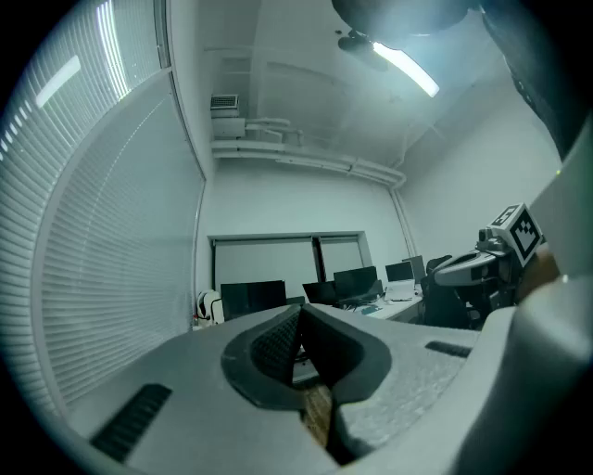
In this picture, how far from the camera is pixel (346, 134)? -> Roughly 2194 mm.
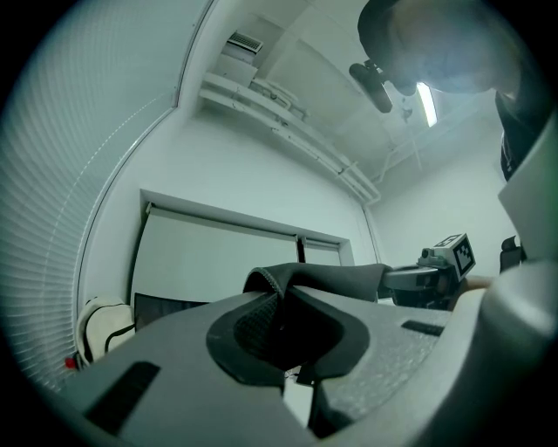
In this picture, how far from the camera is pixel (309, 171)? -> Roughly 1846 mm.
